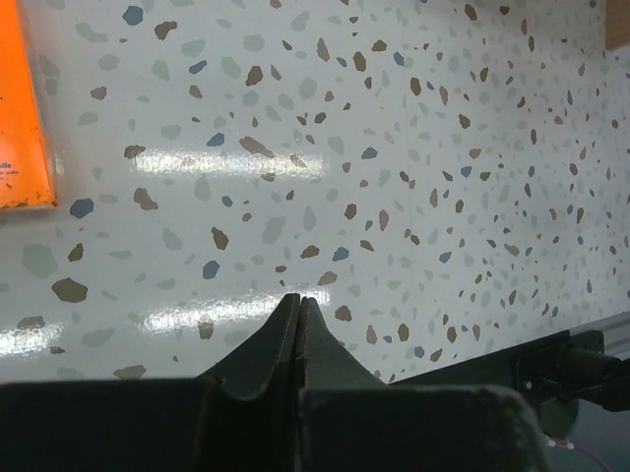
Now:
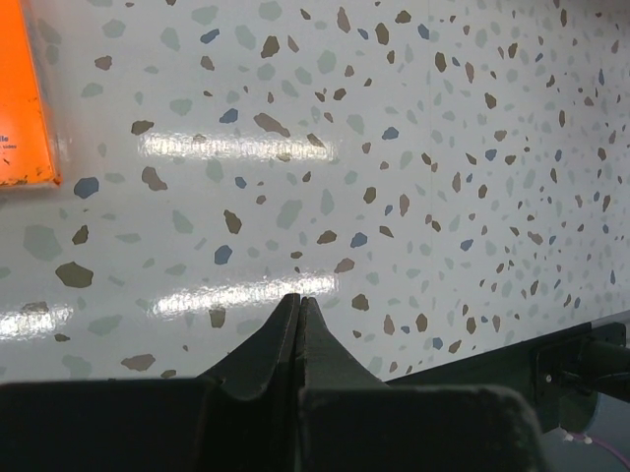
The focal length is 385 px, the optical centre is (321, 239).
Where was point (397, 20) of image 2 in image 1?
[373, 48]
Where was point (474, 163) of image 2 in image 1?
[451, 180]
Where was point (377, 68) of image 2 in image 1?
[355, 93]
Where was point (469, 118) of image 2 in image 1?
[444, 138]
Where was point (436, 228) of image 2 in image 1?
[415, 242]
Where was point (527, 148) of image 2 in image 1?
[501, 165]
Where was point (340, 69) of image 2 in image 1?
[320, 94]
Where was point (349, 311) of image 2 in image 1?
[333, 322]
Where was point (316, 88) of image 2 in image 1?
[298, 113]
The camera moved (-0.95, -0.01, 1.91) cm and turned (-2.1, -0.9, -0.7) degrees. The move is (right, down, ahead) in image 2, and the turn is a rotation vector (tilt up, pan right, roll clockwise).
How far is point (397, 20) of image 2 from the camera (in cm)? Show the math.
Same point in image 1: (373, 48)
Lens distortion: small
Corrected for the turn = (373, 48) rotated by (2.1, 0.9, 0.7) degrees = (383, 30)
Parallax in x = 383 - 397 = -14 px
Pixels from centre = 383 - 321 = 62 px
Depth = (focal length · move right - pixels from centre · move ahead) / parallax = (385 · (-0.95) - 62 · 1.91) / (-14) = (-365.75 - 118.42) / (-14) = -484.17 / (-14) = 34.6 cm
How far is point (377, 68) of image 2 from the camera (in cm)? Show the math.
Same point in image 1: (355, 93)
Lens distortion: small
Corrected for the turn = (355, 93) rotated by (2.1, 0.9, 0.7) degrees = (364, 77)
Parallax in x = 364 - 377 = -13 px
Pixels from centre = 364 - 321 = 43 px
Depth = (focal length · move right - pixels from centre · move ahead) / parallax = (385 · (-0.95) - 43 · 1.91) / (-13) = (-365.75 - 82.13) / (-13) = -447.88 / (-13) = 34.5 cm
